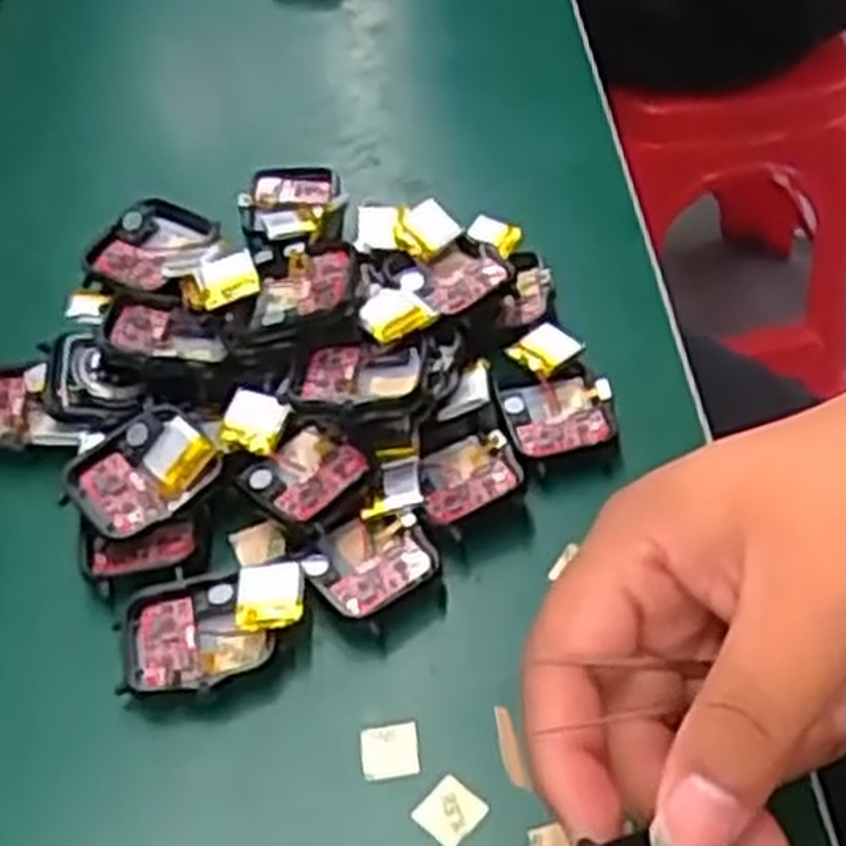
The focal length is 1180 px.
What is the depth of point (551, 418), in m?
0.40
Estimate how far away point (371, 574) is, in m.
0.36
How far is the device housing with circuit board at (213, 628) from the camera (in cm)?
34.6
